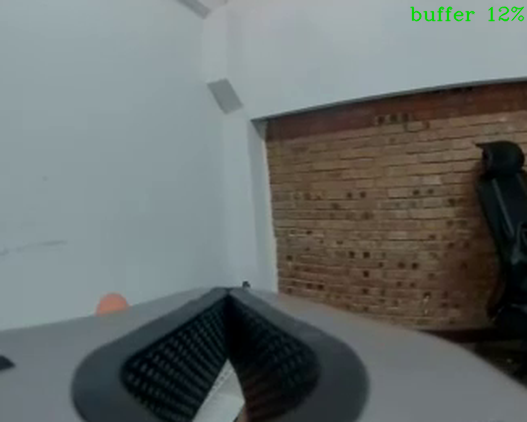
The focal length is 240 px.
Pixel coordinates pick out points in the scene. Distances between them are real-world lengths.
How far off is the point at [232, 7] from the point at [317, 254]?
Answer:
About 1.71m
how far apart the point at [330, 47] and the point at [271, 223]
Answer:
About 1.11m
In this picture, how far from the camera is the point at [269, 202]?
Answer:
About 1.59m
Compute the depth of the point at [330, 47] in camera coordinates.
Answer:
About 1.11m
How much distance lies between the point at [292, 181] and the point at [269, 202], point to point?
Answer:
About 0.20m
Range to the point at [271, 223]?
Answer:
About 1.61m
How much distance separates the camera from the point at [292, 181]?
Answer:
About 1.51m
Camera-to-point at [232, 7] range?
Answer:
About 1.26m
